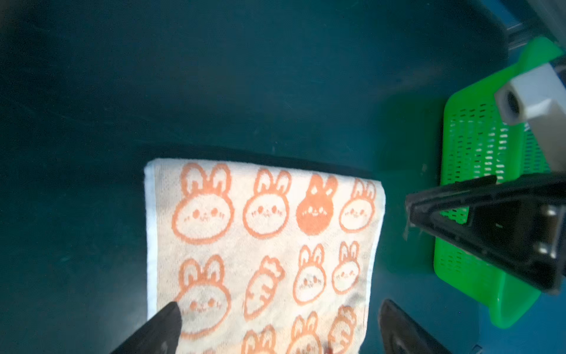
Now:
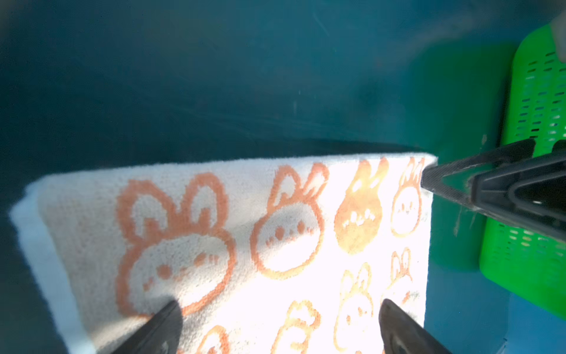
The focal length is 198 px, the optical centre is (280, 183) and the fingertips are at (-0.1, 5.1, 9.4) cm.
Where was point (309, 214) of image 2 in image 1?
[280, 202]
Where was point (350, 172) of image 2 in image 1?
[306, 180]
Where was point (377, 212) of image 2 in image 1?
[329, 210]
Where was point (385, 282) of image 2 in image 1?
[335, 262]
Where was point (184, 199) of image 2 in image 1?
[211, 173]
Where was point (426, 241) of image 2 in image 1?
[374, 241]
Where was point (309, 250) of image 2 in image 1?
[278, 225]
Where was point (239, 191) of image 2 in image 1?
[238, 176]
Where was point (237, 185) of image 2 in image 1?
[237, 172]
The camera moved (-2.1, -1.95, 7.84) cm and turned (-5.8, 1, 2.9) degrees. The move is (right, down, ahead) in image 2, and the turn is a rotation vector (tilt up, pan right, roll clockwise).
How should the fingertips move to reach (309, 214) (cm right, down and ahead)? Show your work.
In image 1: (280, 202)
Lens distortion: small
Without the rotation = (280, 202) rotated by (5.8, -1, -2.9) degrees = (277, 182)
Disparity in x = 277 - 309 = -32 px
Pixels from centre = 277 - 280 = -3 px
Depth = (focal length · move right - pixels from centre · move ahead) / disparity = (198 · (-2.1) - (-3) · 7.84) / (-32) = (-415.8 - (-23.52)) / (-32) = -392.28 / (-32) = 12.3 cm
Right of the camera ≈ 1.8 cm
Down from the camera ≈ 1.7 cm
From the fingertips = (right, down, depth) - fingertips = (1.8, 1.7, 12.3) - (-0.1, 5.1, 9.4) = (1.9, -3.4, 2.9) cm
Is that point where the fingertips would close? no
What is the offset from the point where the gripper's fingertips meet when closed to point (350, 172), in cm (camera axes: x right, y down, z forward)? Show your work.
In image 1: (306, 180)
Lens distortion: small
Without the rotation = (306, 180) rotated by (5.8, -1, -2.9) degrees = (302, 159)
Disparity in x = 302 - 350 = -48 px
Pixels from centre = 302 - 280 = 22 px
Depth = (focal length · move right - pixels from centre · move ahead) / disparity = (198 · (-2.1) - 22 · 7.84) / (-48) = (-415.8 - 172.48) / (-48) = -588.28 / (-48) = 12.3 cm
Right of the camera = (x - centre x) · depth / focal length = (350 - 280) · 12.3 / 198 = 4.3 cm
Down from the camera = (y - centre y) · depth / focal length = (172 - 183) · 12.3 / 198 = -0.7 cm
From the fingertips = (right, down, depth) - fingertips = (4.3, -0.7, 12.3) - (-0.1, 5.1, 9.4) = (4.4, -5.8, 2.9) cm
Is that point where the fingertips would close? no
